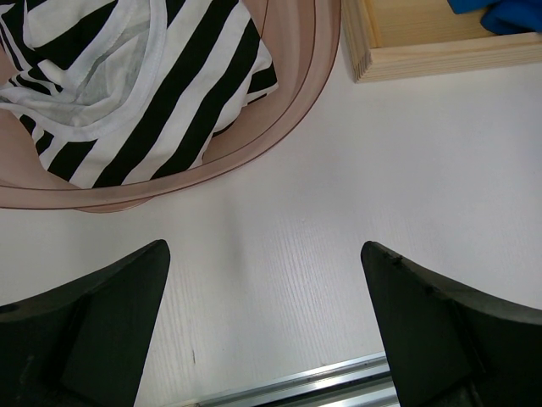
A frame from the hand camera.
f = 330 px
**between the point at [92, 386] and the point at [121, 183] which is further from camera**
the point at [121, 183]

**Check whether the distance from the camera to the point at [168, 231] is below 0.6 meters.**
yes

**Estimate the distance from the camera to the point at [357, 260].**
0.380 meters

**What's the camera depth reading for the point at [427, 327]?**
0.090 meters

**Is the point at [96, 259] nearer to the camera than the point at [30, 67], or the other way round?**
the point at [30, 67]

